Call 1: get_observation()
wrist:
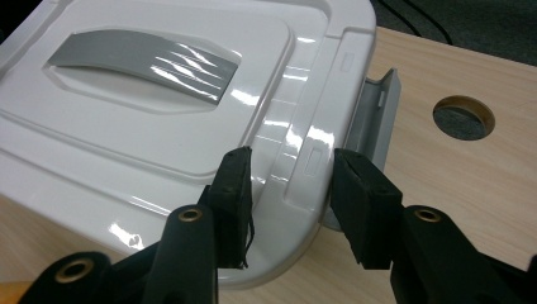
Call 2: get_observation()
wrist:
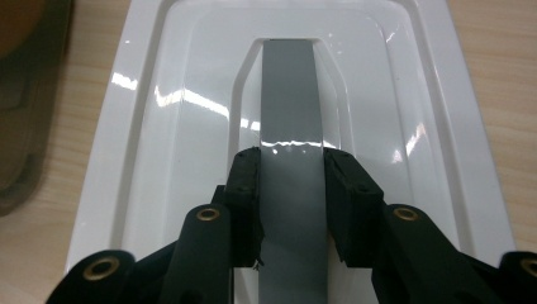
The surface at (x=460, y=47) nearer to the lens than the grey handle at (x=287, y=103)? no
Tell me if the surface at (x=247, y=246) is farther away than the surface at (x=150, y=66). no
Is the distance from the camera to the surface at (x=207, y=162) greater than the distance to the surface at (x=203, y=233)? yes
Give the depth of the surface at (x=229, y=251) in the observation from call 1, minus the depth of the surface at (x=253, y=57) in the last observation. -9.2 cm
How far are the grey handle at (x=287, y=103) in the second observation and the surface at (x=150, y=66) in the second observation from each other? 10.3 cm
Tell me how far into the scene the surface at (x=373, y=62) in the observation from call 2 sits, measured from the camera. 15.8 cm
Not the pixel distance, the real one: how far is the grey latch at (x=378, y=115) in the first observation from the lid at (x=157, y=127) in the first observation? 10.0 cm
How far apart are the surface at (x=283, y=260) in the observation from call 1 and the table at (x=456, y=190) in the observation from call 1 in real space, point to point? 19.9 cm
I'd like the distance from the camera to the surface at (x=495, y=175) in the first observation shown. 22.1 cm
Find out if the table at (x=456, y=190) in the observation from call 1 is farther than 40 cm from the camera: no
